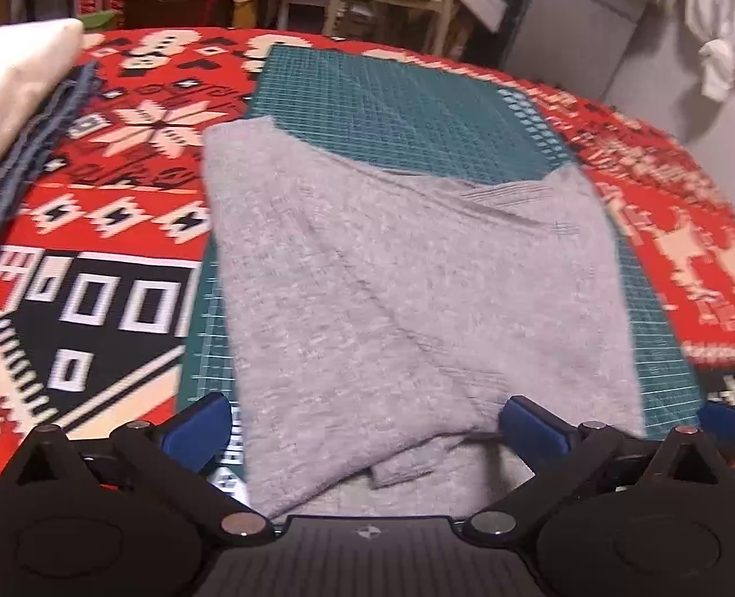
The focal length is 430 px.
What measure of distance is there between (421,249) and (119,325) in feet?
0.479

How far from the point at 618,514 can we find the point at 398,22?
1.720 m

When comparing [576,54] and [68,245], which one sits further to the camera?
[576,54]

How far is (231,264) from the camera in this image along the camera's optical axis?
18.2cm

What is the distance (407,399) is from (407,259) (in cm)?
7.1

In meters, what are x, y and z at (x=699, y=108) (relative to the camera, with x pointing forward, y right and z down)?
(1.052, 1.185, -0.683)

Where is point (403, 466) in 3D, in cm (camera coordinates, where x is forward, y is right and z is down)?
(14.1, 1.2, 5.9)

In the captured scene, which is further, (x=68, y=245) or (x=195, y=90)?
(x=195, y=90)

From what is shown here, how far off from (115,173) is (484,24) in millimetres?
1627

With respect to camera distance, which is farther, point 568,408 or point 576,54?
point 576,54

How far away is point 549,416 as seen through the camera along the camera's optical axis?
11.5 cm

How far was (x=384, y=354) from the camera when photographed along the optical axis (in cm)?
16.0

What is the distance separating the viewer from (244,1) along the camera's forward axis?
127.2 centimetres

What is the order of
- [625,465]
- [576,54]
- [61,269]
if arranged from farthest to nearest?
[576,54] → [61,269] → [625,465]

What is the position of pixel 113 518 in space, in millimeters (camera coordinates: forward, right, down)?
(54, -42, 36)

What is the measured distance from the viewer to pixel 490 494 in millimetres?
149

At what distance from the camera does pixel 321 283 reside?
175mm

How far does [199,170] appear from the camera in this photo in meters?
0.241

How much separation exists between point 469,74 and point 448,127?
0.572 ft

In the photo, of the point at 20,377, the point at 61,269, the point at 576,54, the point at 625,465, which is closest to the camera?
the point at 625,465

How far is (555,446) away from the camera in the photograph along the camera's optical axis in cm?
10.2

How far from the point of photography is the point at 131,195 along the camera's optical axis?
0.710 ft

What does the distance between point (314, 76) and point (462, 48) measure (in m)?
1.457
